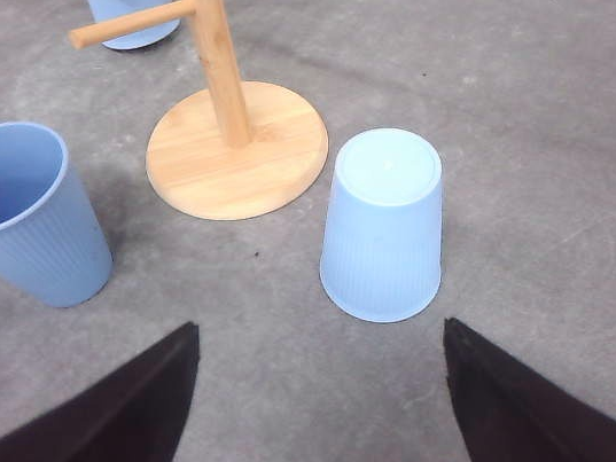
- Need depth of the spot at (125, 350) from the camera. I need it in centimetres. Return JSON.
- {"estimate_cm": 34.3}
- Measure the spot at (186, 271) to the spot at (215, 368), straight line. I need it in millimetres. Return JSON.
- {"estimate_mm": 78}
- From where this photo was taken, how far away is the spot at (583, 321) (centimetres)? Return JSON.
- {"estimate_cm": 33.2}
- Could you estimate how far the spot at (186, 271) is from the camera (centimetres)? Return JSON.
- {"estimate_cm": 37.4}
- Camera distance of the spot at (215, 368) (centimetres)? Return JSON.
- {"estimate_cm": 33.1}
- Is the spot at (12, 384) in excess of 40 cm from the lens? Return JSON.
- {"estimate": false}
